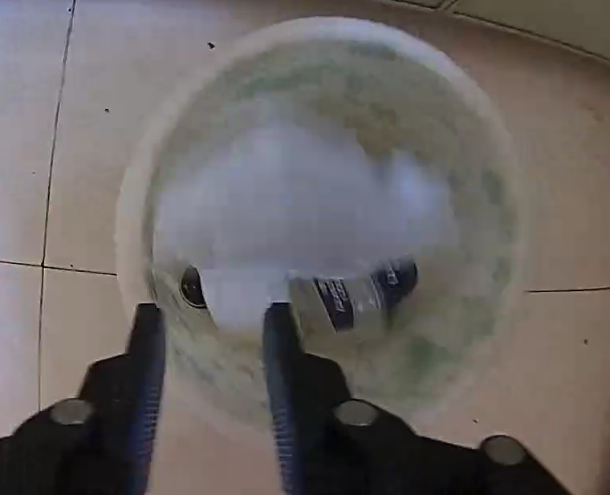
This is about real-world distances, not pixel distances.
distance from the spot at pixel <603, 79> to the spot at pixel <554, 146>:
123 millimetres
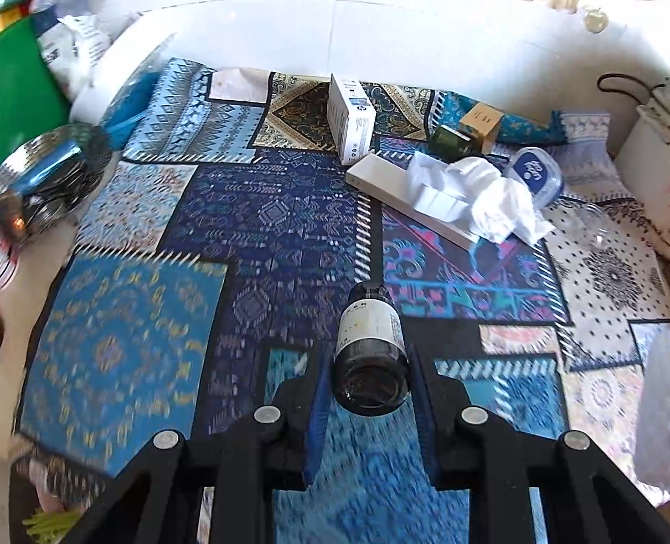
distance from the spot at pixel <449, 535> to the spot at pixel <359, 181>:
336 millimetres
